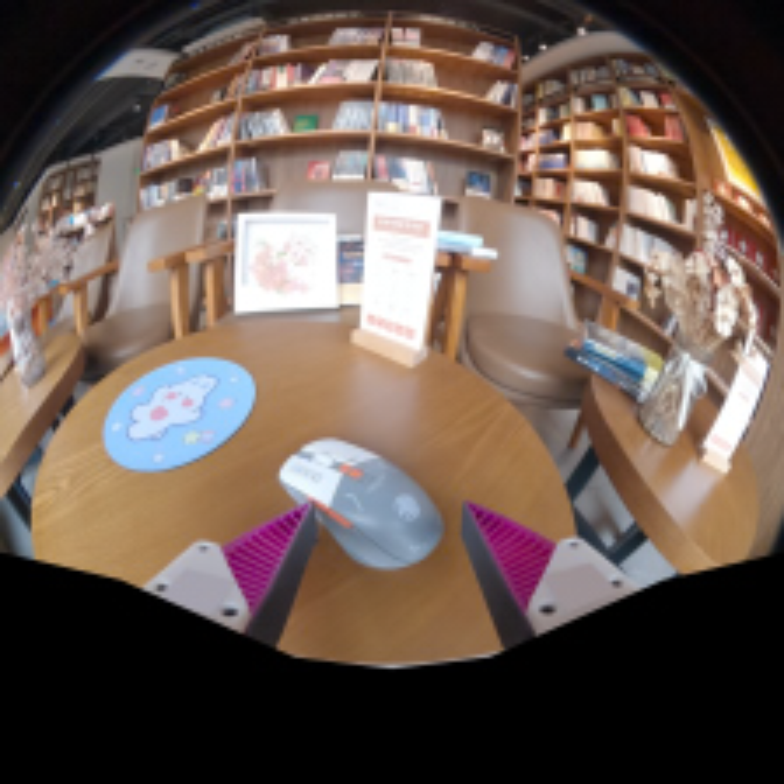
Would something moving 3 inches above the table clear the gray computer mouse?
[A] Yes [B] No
A
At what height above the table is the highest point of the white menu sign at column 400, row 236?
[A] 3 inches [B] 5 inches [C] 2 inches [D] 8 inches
D
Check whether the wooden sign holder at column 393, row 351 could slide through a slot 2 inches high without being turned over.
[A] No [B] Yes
B
